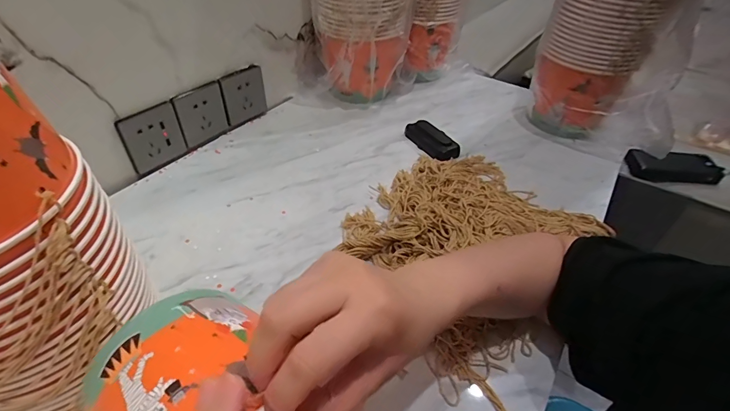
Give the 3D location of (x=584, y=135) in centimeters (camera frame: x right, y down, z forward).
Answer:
(39.2, -12.5, 68.8)

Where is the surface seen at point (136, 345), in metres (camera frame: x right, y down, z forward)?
(-0.150, 0.091, 0.253)

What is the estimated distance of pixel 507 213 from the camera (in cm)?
49.3

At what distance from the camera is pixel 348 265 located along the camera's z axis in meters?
0.220

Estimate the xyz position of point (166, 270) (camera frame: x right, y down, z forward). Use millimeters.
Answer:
(-236, 77, 459)

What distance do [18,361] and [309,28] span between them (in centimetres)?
67.9

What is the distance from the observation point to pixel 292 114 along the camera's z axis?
73.7 cm

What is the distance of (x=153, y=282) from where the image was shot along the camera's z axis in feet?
1.461

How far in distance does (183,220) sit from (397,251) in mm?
288

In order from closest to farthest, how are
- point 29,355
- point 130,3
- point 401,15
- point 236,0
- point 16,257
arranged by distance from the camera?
point 16,257 → point 29,355 → point 130,3 → point 236,0 → point 401,15

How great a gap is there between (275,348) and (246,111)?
59.1cm

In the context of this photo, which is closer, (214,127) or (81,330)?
(81,330)

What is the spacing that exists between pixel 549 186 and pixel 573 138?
160 mm

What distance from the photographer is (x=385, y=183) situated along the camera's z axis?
59.2cm

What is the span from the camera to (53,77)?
0.451 metres

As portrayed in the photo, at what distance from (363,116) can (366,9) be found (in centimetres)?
18.8

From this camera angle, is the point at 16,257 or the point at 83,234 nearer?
the point at 16,257

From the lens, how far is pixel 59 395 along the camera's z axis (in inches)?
11.98

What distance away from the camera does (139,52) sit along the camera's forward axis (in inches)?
20.36

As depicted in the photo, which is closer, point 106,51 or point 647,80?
point 106,51

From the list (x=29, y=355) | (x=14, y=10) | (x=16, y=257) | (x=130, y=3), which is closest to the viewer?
(x=16, y=257)

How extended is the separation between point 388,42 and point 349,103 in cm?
15.4

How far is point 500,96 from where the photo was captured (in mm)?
831
